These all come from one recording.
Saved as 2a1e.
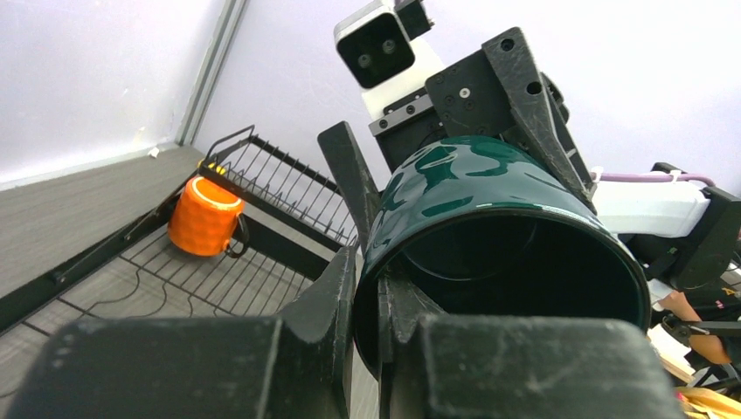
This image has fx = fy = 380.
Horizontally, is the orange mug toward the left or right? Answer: left
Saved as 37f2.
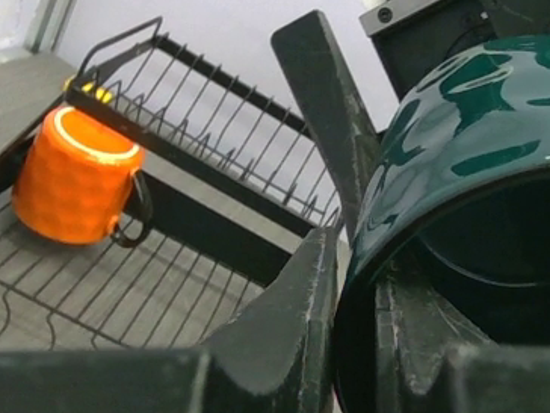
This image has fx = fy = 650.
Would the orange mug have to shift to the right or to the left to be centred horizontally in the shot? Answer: right
